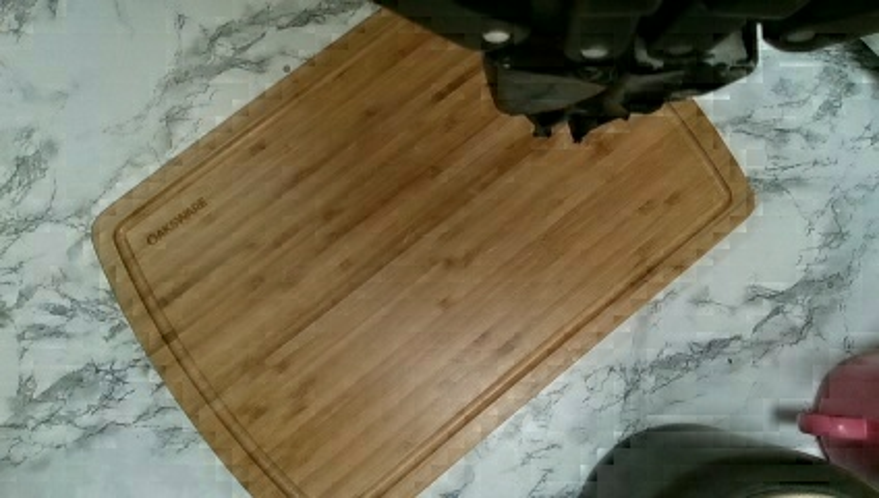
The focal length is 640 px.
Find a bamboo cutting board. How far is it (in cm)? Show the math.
Location: (415, 270)
Opposite edges: (300, 67), (539, 391)
Span in pixels = sqrt((539 - 300)^2 + (391 - 67)^2) = 403 px
Actual span: about 29.6 cm
Depth = focal length * actual span / span in pixels = 640 * 29.6 / 403 = 47.0 cm
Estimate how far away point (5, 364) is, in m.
0.46
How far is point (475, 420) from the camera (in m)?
0.44
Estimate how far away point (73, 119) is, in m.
0.49
